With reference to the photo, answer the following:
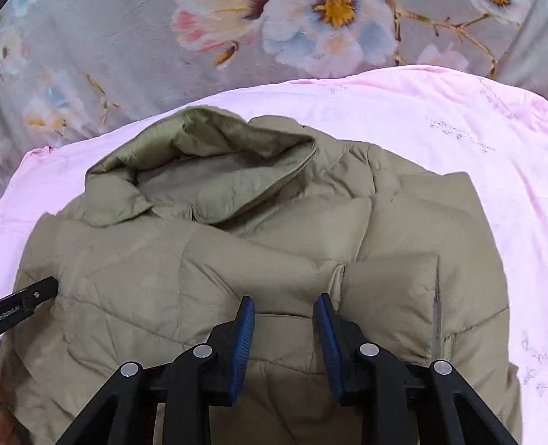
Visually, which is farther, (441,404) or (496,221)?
(496,221)

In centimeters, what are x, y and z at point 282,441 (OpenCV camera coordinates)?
(0.2, 9.5, 7.7)

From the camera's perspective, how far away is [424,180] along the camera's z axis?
156mm

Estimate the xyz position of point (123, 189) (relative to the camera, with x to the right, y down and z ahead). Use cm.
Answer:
(-15.3, -3.6, 21.8)

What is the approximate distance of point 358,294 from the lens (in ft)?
0.353

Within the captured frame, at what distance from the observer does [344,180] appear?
17.8 cm

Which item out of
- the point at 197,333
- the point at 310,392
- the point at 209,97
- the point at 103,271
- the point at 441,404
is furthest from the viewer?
the point at 209,97

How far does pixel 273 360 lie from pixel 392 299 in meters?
0.060

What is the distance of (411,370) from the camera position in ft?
0.202

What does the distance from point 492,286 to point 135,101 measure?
1.914 feet

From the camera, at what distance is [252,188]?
16.9 cm

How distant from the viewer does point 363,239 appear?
0.135 metres

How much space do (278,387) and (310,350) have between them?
0.074 feet

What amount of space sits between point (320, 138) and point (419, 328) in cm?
17.0

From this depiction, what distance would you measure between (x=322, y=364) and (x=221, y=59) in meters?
0.451

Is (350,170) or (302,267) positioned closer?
(302,267)

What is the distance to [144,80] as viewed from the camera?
37.2cm

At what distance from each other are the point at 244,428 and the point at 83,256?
17.2cm

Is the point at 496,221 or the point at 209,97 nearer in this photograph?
the point at 496,221

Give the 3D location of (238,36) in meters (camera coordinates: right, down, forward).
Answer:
(-0.062, -0.309, 0.324)

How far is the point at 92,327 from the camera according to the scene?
11.3cm

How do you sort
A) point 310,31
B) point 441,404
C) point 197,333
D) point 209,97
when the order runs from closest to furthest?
point 441,404
point 197,333
point 310,31
point 209,97

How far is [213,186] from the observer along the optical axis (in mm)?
186
